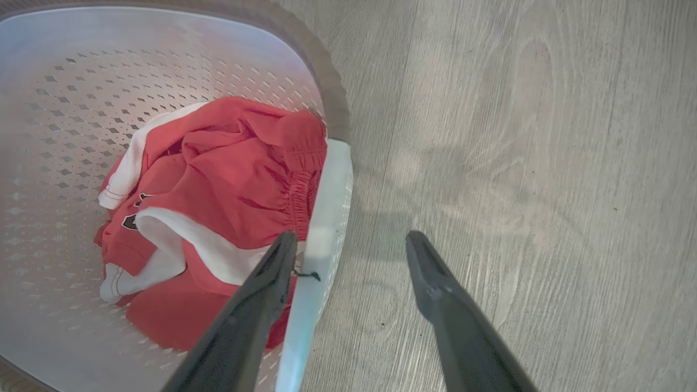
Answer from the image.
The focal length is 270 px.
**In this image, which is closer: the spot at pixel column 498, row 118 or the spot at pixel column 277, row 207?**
the spot at pixel column 277, row 207

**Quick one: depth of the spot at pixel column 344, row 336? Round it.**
27 cm

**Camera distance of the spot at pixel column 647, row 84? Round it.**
23 cm

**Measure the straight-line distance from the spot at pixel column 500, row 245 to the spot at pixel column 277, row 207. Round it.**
20 cm

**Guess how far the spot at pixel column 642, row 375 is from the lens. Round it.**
22 cm

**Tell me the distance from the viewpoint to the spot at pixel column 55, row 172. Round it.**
21 cm

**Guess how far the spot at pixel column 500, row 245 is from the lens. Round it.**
25 cm

